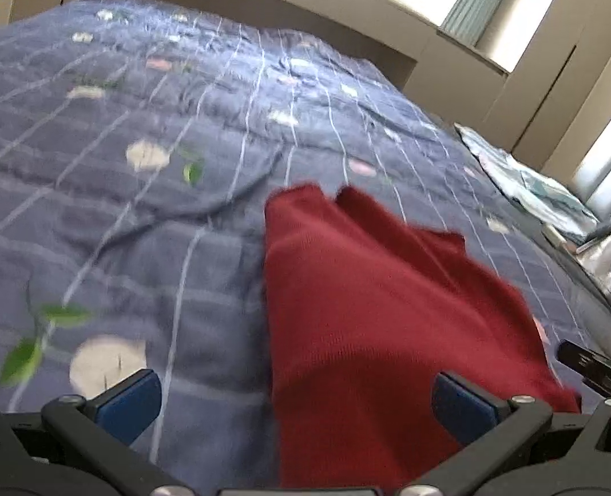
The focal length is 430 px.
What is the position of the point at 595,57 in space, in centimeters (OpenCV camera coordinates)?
(161.4, -109.1, 179.3)

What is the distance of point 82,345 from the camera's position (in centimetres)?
19.4

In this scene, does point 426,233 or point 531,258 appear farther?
point 531,258

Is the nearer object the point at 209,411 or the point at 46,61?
the point at 209,411

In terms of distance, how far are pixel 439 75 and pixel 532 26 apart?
0.622m

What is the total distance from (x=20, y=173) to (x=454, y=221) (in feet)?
1.638

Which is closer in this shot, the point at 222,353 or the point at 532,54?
the point at 222,353

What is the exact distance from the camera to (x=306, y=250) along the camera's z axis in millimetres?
249

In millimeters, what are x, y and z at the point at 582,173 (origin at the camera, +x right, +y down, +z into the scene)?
(1262, -357, 1628)

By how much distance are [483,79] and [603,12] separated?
90.5cm

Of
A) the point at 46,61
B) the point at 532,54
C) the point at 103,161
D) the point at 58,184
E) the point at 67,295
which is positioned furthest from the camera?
the point at 532,54

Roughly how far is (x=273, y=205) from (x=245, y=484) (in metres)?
0.201

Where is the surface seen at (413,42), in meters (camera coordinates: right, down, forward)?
(0.499, -0.960, 1.769)

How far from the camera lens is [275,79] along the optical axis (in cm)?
80.3

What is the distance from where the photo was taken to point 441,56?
1820mm

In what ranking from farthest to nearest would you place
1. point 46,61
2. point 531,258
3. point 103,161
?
point 531,258
point 46,61
point 103,161

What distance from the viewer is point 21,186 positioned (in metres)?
0.260

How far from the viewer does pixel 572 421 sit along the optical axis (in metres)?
0.081

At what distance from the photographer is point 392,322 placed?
207 mm

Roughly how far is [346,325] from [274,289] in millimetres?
54

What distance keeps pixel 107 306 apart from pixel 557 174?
8.004 ft

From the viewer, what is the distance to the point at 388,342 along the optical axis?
0.192 metres

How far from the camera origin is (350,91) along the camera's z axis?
94.3 cm
